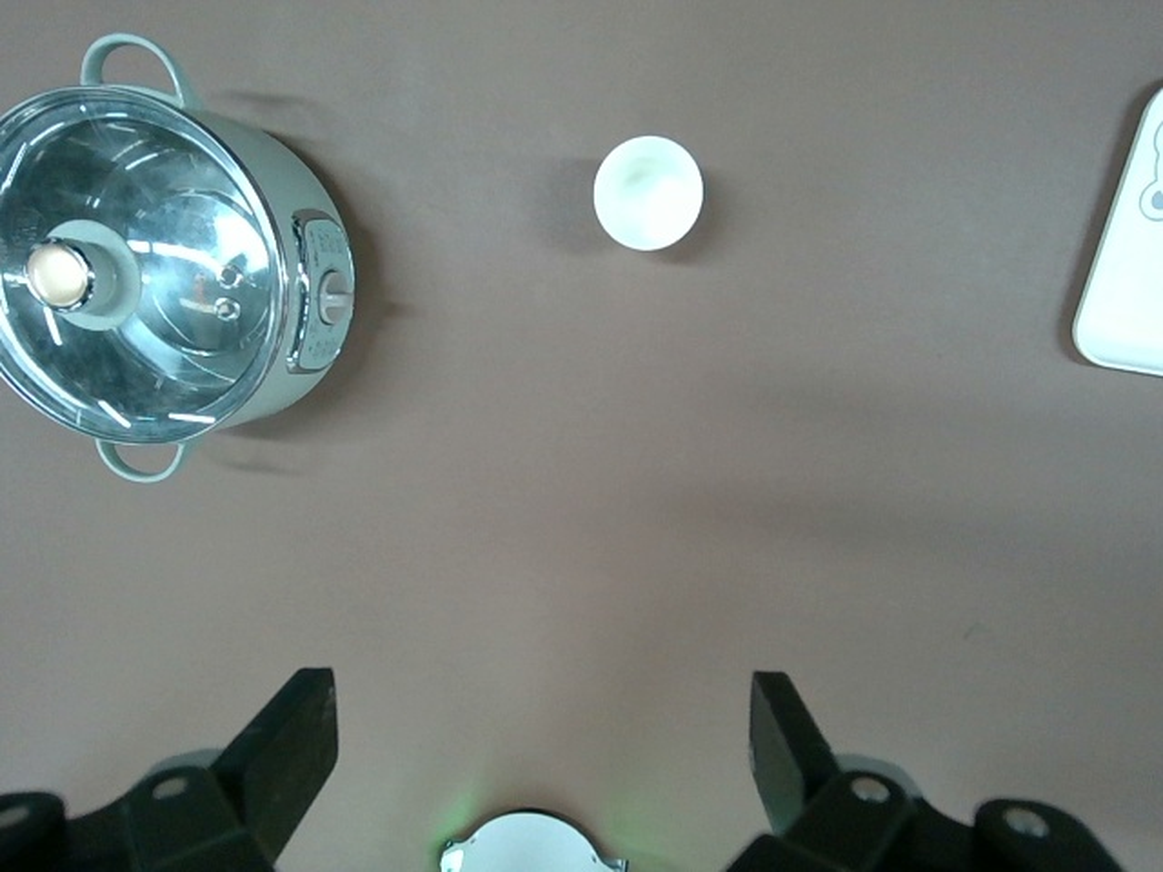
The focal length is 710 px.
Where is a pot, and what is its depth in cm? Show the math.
Position in the image: (178, 273)
Endpoints: (35, 404), (256, 130)
Apparent size = √((256 - 35)² + (404 - 130)²) = 352 px
Actual size ≈ 26.1 cm
Distance from the camera = focal length · actual size / apparent size = 710 · 26.1 / 352 = 52.6 cm
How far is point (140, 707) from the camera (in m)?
0.727
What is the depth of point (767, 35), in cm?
54.3
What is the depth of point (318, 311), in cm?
51.7
